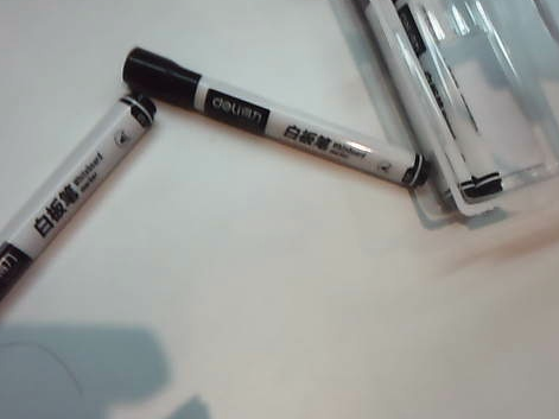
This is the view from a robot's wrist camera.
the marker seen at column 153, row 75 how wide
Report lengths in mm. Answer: Around 15 mm
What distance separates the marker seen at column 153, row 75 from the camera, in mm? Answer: Around 235 mm
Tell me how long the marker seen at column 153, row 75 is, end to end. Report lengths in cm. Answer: Around 14.5 cm
